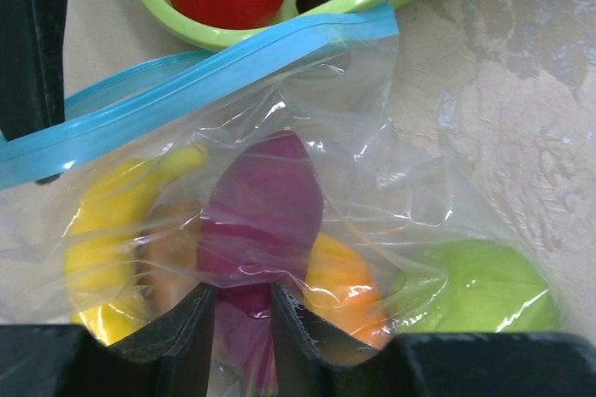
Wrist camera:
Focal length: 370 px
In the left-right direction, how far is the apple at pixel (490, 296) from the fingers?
It comes to 14.4 cm to the right.
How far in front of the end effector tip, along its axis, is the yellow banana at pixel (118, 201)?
That'd be 5.8 cm.
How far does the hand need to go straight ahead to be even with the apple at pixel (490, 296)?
Around 3.3 cm forward.
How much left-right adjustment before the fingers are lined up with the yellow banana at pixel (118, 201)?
6.4 cm to the left, roughly.
